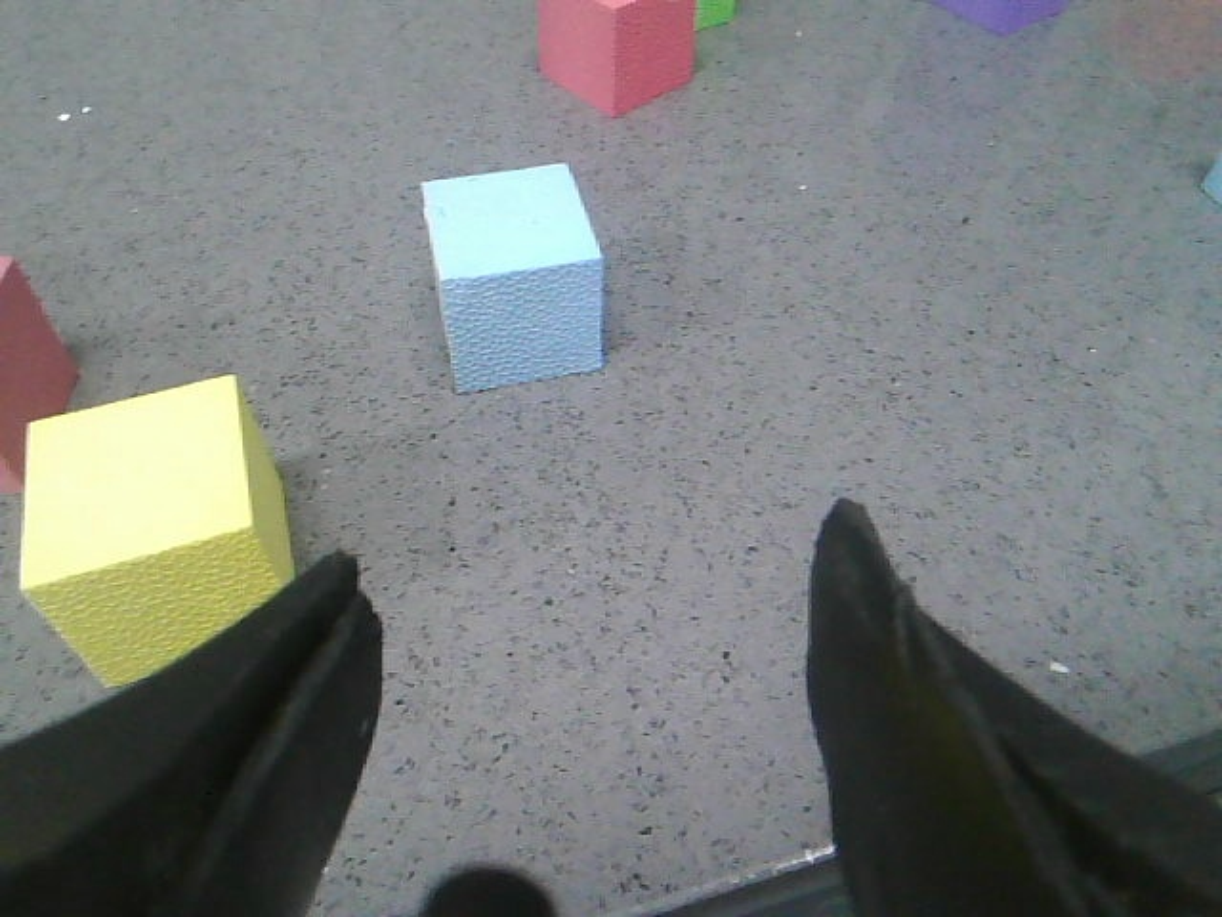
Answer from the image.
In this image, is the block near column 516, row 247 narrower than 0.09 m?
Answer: yes
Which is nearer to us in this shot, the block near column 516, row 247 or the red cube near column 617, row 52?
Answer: the block
